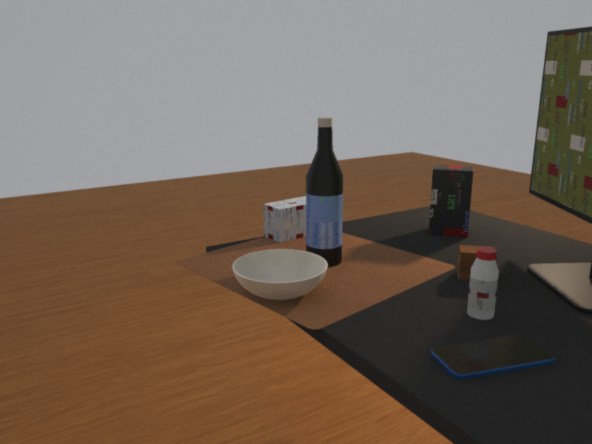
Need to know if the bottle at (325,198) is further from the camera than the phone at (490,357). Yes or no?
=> yes
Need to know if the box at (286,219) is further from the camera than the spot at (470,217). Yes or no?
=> no
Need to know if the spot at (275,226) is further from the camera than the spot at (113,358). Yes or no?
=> no
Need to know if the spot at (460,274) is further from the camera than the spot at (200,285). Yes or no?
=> no
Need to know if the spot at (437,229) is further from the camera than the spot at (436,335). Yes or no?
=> yes
